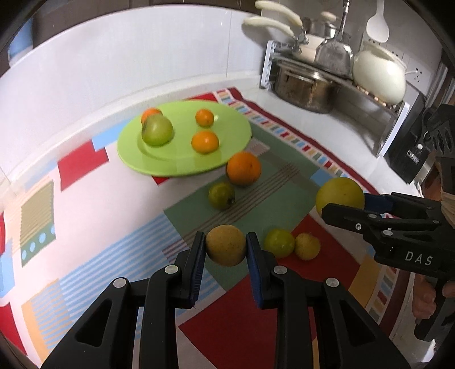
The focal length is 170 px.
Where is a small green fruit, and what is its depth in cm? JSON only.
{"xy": [221, 195], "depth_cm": 18.0}
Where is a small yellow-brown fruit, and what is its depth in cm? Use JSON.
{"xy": [226, 245], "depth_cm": 10.6}
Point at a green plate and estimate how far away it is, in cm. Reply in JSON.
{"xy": [227, 125], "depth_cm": 28.8}
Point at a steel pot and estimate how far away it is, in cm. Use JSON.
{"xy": [307, 85], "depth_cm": 34.5}
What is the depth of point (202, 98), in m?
0.352
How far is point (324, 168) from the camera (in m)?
0.254
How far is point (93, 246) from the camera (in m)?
0.152
